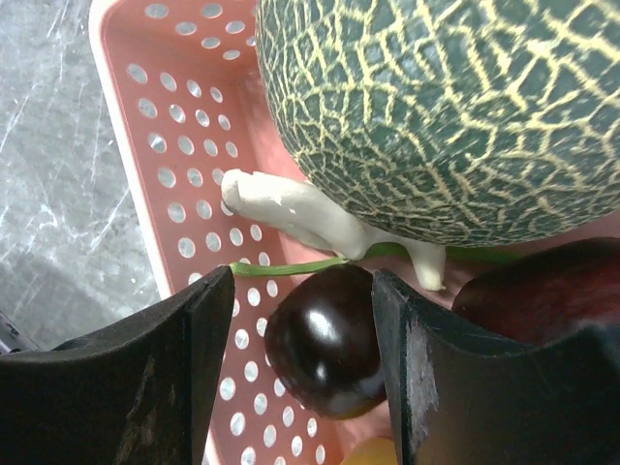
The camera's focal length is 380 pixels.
Prompt: does pixel (458, 378) sit closer to the lens than the dark grape near (325, 339) does
Response: Yes.

Prompt: depth of pixel (165, 158)
In cm, please.
Response: Maybe 16.0 cm.

Prompt: What's the camera depth reading for pixel (429, 30)? In cm, please.
Response: The depth is 6.7 cm.

